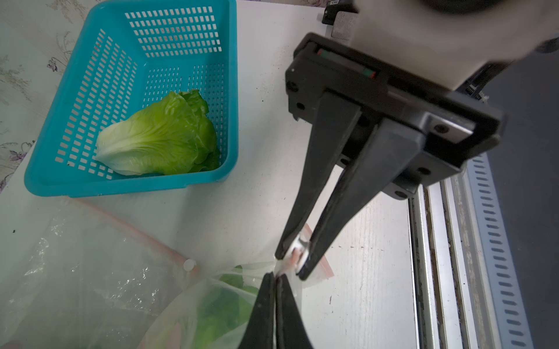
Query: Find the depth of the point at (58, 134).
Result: around 272 millimeters
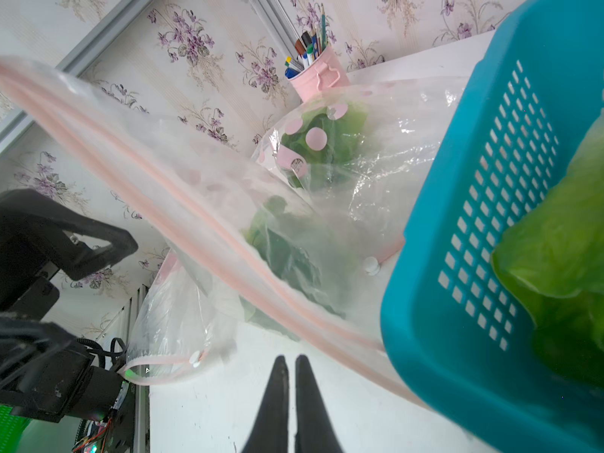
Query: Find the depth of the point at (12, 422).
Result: around 566 millimeters
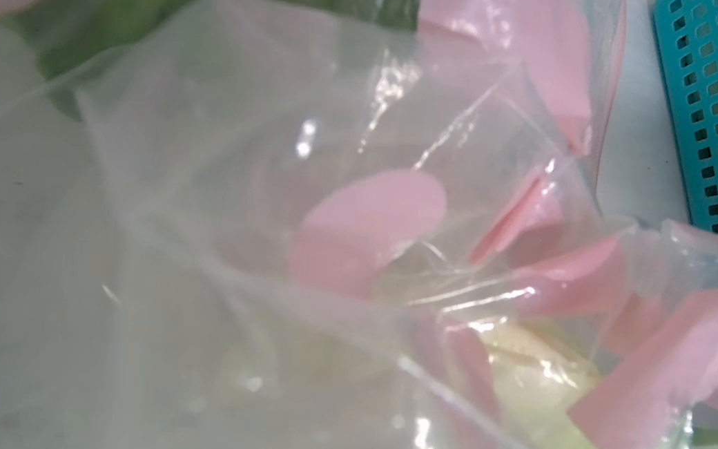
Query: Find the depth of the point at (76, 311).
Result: around 134 millimeters
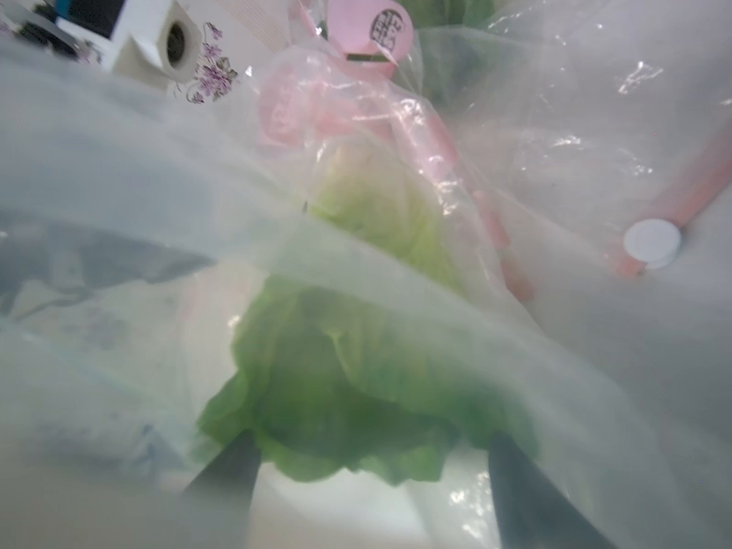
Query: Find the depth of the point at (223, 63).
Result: around 503 millimeters
